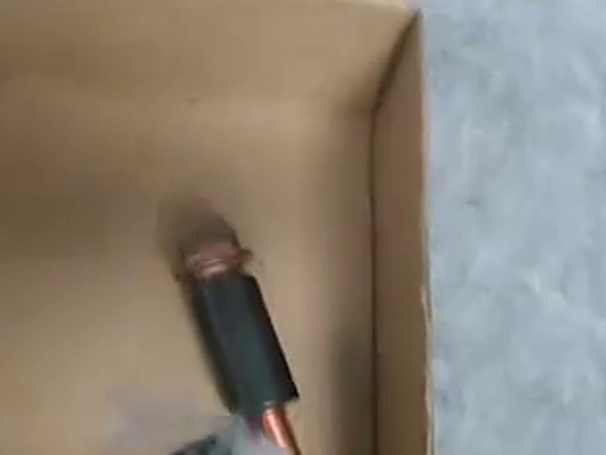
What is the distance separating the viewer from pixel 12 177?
0.242 metres

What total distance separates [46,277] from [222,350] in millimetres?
51

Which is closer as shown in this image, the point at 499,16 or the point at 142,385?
the point at 142,385

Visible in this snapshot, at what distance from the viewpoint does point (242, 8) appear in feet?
0.701

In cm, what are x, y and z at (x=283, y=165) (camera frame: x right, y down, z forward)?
(-0.5, -1.7, 25.0)

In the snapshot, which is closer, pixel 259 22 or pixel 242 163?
pixel 259 22

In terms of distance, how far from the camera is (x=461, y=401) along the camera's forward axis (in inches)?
9.31

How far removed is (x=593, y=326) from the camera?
0.246 metres

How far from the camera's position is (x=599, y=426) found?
0.778 ft

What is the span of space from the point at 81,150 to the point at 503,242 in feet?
0.397

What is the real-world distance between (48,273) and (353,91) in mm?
96

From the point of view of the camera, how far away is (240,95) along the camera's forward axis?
0.825ft

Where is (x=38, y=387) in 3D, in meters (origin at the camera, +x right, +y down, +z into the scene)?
(-0.068, 0.041, 0.226)

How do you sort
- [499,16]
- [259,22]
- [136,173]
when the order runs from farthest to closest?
[499,16] → [136,173] → [259,22]

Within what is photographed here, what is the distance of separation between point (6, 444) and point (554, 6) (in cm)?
20.4

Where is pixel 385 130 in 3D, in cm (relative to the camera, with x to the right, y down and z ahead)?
(2.2, -2.6, 23.8)

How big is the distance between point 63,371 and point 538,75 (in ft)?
0.534

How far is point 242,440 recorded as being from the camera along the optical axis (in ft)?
0.741

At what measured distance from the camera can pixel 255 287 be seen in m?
0.230

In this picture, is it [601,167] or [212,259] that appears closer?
[212,259]

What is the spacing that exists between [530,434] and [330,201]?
0.276 feet

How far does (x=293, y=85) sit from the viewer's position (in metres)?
0.245

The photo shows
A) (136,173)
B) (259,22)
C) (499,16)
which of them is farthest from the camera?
(499,16)
